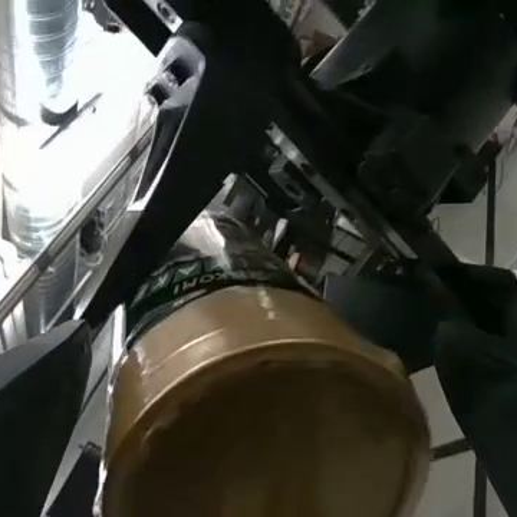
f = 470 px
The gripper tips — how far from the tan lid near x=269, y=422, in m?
I estimate 0.03 meters.
